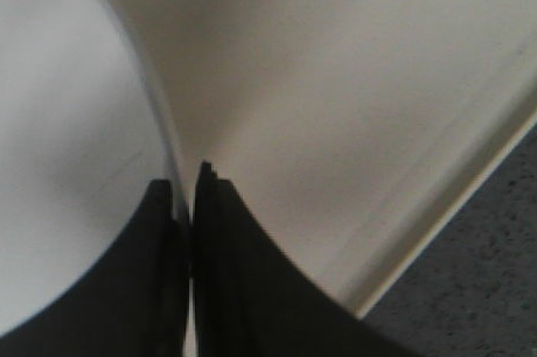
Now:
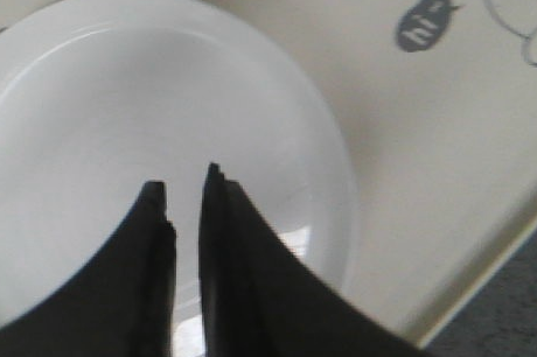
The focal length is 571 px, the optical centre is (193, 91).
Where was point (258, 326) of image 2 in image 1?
on the gripper
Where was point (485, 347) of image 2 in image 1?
[445, 307]
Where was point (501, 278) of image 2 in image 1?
[463, 232]
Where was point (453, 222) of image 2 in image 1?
[406, 172]
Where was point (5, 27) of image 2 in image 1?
out of view
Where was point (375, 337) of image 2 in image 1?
on the gripper
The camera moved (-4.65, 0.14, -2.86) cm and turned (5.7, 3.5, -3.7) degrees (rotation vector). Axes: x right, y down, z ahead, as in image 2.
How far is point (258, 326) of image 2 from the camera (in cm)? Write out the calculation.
Match in image 1: it moves with the camera, so can't triangulate
Estimated depth ≈ 7.3 cm
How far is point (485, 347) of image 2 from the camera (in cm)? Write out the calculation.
Match in image 1: (445, 307)
Lens distortion: small
Corrected for the turn = (445, 307) rotated by (-5.7, -3.5, 3.7) degrees = (398, 384)
Disparity in x = 398 - 485 = -87 px
Pixels from centre = 398 - 193 = 205 px
Depth = (focal length × move right - pixels from centre × move ahead) / disparity = (571 × (-4.65) - 205 × (-2.86)) / (-87) = (-2655.15 - (-586.3)) / (-87) = -2068.85 / (-87) = 23.8 cm
